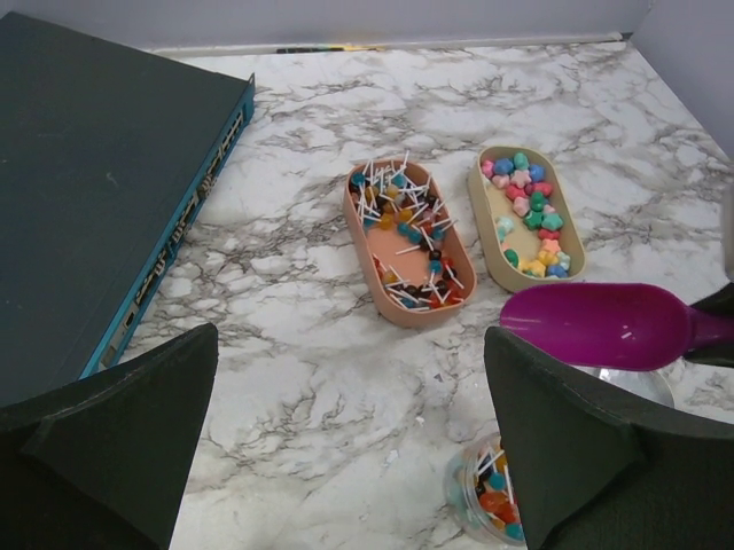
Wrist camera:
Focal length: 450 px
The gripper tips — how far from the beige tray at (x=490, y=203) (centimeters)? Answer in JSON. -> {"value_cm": 44.6}
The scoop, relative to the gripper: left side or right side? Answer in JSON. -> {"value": "right"}
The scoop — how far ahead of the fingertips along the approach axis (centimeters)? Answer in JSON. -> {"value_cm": 8.6}
